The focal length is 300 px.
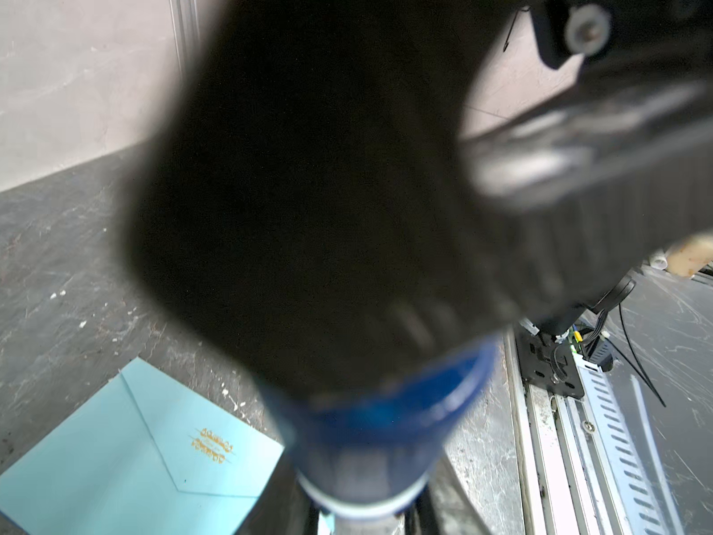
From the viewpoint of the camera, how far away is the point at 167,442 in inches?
9.80

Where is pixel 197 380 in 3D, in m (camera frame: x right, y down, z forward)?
(-0.148, 0.098, 0.289)

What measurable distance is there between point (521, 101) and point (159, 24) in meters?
0.718

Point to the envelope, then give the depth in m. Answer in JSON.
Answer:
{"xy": [122, 462], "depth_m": 0.235}

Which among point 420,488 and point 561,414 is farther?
point 561,414

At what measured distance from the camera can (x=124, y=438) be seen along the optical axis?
24.6cm

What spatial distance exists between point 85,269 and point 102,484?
234mm

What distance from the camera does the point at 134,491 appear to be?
0.739ft

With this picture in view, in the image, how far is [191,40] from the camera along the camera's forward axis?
0.630 m

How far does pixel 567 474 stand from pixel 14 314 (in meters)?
0.556

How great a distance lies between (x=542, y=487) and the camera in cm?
27.9

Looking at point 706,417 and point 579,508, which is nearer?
point 579,508

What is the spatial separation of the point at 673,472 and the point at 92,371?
571mm

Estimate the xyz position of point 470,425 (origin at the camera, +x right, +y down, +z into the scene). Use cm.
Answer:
(11.5, 14.8, 30.5)

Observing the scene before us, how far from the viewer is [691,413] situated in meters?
0.360

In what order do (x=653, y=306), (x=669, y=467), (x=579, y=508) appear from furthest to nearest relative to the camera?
1. (x=653, y=306)
2. (x=669, y=467)
3. (x=579, y=508)

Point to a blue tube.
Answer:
(367, 445)

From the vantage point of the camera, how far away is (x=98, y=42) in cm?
49.5

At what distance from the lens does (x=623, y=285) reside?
1.072 ft
